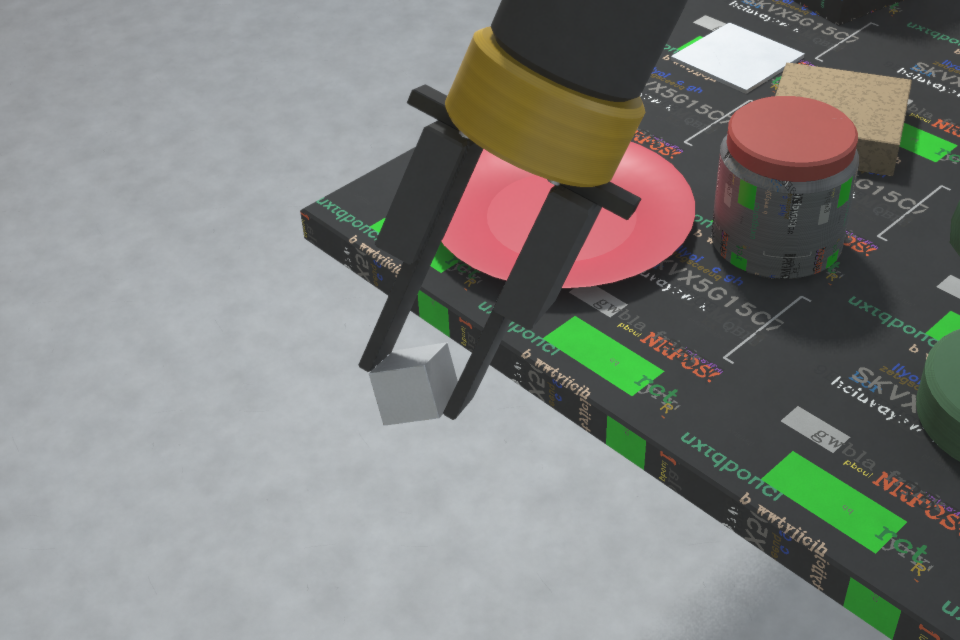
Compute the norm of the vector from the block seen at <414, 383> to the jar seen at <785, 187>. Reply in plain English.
About 41.1 cm apart.
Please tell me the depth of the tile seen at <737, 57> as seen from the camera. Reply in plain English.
Maybe 108.0 cm.
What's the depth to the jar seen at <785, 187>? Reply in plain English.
About 81.4 cm.
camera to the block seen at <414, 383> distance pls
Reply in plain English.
The depth is 48.2 cm.
